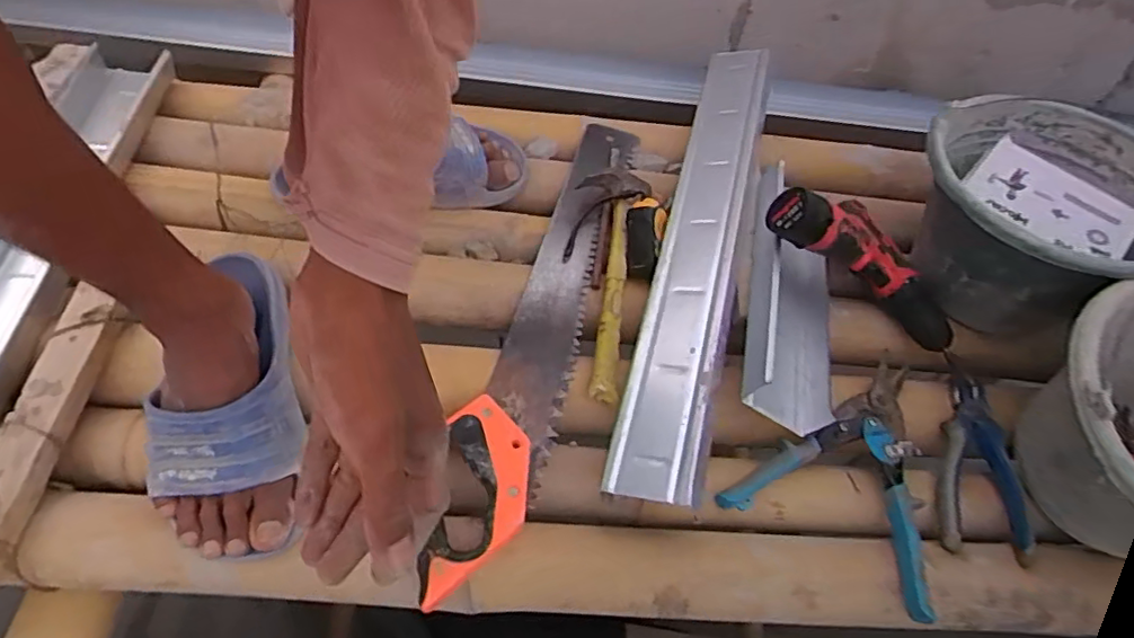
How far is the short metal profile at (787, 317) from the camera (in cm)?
67.8
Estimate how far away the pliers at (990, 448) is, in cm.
64.4
